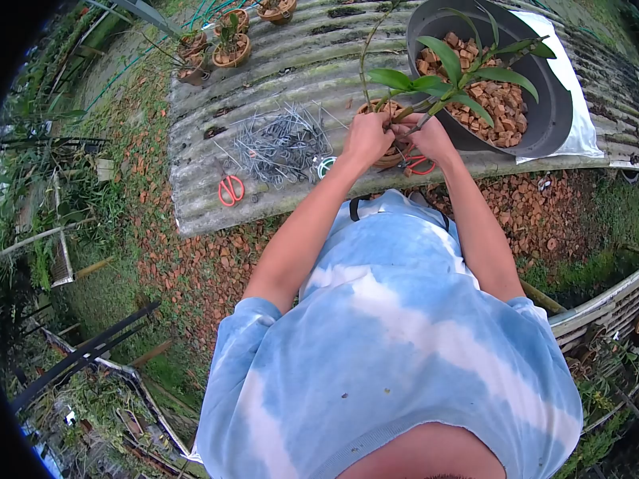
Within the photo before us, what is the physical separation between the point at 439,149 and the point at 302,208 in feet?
0.869

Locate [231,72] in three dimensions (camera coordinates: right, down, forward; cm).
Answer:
(-35.7, -63.1, 73.5)

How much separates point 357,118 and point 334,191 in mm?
144

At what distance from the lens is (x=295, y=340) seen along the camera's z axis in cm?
22.5

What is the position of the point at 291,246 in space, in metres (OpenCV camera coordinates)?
(-0.041, 0.010, 0.359)

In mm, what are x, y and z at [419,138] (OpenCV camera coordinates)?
(180, -189, 402)

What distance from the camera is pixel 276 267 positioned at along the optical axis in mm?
354

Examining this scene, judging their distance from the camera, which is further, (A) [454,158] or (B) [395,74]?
(A) [454,158]

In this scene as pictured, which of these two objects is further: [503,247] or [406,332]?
[503,247]

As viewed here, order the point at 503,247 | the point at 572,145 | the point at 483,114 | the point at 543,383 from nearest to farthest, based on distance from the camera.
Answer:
the point at 543,383 → the point at 483,114 → the point at 503,247 → the point at 572,145

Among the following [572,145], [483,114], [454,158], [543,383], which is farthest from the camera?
[572,145]

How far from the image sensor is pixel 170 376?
1.725 metres

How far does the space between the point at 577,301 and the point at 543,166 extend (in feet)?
4.233

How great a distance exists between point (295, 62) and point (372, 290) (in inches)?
32.62

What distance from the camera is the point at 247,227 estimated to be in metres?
1.432

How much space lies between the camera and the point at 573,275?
1.001 m

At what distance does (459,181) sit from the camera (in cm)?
36.6

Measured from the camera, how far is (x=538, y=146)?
38.6 cm

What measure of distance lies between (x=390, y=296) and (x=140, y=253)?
6.559 feet

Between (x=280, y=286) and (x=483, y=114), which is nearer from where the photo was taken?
(x=483, y=114)

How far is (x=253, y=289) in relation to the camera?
352 mm

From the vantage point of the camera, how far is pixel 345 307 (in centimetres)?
23.4

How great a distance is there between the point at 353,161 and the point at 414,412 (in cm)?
35.6
